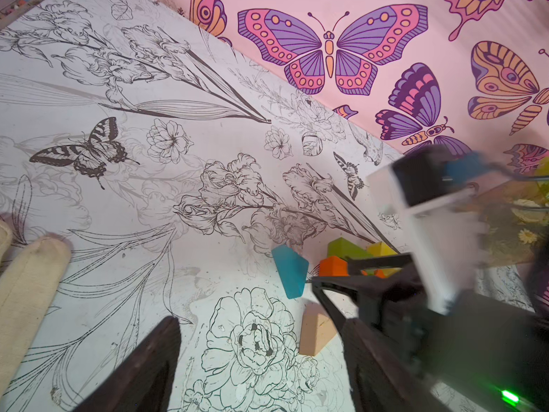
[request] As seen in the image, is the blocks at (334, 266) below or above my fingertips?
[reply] above
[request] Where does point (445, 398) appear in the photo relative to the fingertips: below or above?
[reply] below
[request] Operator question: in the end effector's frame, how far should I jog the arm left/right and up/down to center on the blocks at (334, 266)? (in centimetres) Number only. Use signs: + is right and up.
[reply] (9.1, -12.5)
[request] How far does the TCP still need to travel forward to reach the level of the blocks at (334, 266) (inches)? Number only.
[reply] 6.8
